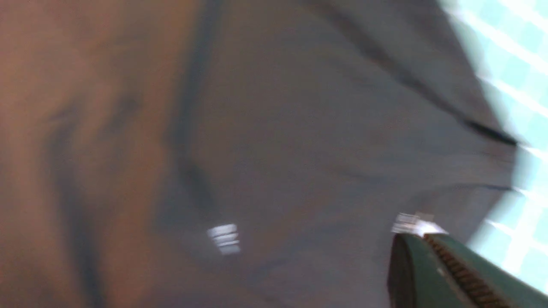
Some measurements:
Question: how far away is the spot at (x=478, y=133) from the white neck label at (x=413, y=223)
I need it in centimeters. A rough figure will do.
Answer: About 11 cm.

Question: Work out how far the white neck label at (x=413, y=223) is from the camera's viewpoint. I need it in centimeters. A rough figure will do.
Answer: About 34 cm.

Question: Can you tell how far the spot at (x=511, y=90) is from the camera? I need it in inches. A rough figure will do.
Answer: About 15 in.

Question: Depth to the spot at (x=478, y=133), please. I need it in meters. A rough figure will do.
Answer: About 0.37 m.

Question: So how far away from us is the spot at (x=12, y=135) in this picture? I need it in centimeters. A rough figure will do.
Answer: About 29 cm.

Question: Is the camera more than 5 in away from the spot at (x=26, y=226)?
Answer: Yes.

